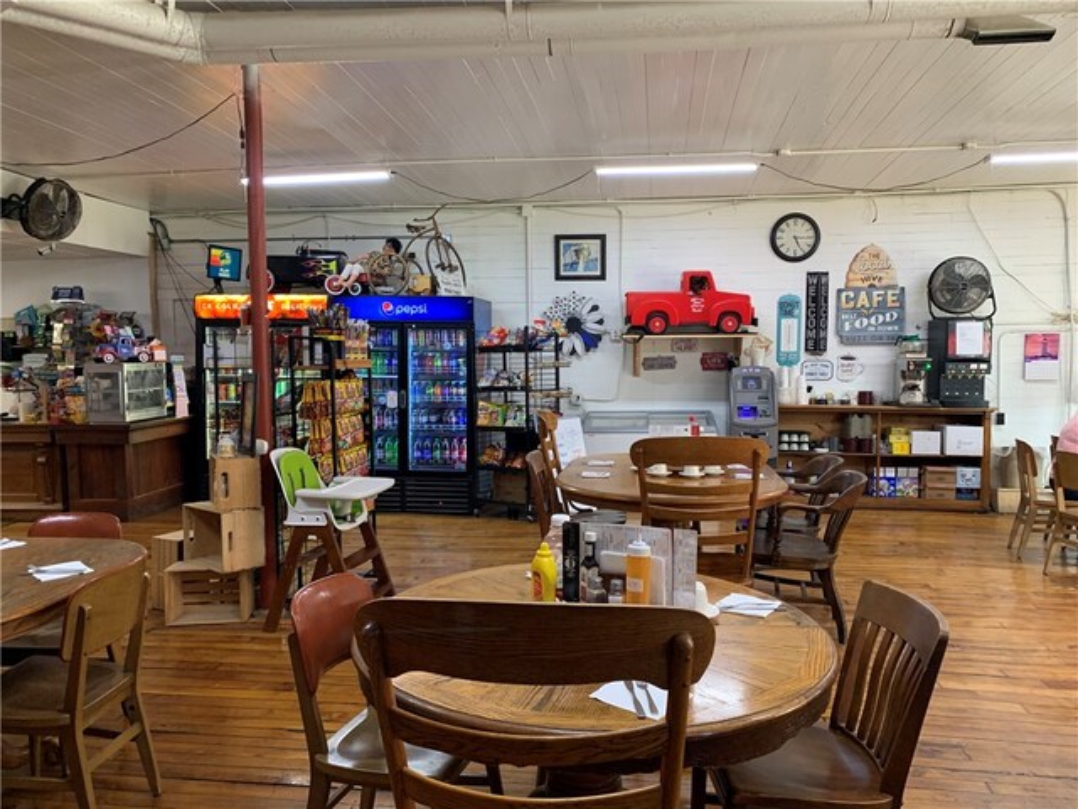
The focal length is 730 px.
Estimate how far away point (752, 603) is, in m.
2.068
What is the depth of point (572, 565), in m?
1.871
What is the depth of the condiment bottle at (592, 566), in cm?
184.8
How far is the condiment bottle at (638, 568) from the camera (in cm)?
177.0
